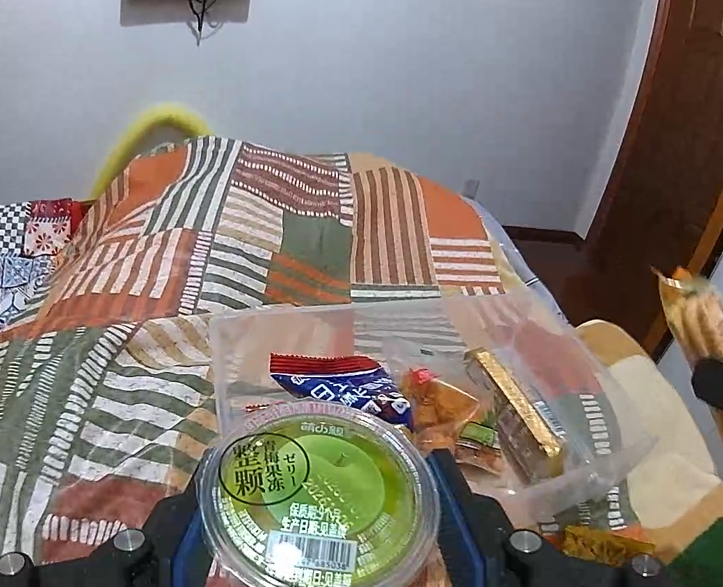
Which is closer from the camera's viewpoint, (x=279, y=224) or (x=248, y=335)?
(x=248, y=335)

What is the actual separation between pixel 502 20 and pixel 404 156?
74.2cm

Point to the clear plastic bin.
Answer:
[593, 457]

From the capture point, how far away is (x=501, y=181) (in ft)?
6.247

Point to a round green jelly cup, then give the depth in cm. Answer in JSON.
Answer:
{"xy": [319, 509], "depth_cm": 8.8}

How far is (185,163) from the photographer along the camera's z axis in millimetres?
638

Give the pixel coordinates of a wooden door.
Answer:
(697, 110)

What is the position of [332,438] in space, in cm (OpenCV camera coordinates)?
(-0.7, 3.7, 10.4)

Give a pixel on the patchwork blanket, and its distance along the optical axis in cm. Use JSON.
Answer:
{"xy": [121, 387], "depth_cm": 26.1}

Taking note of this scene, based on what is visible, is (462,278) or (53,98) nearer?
(462,278)

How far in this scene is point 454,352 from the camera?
0.322m

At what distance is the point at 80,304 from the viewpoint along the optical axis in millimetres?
389

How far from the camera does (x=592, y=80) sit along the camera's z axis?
1.684 meters

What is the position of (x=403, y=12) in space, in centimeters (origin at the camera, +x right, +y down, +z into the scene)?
(16.8, -102.6, 129.6)

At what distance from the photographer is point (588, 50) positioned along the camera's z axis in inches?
62.16

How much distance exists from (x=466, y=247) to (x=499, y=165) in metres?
1.391

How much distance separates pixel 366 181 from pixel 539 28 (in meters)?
1.438

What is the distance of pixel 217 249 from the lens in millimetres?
485

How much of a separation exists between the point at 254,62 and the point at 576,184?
1.712 m

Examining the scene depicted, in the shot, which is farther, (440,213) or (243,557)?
(440,213)

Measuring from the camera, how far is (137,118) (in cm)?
120.7
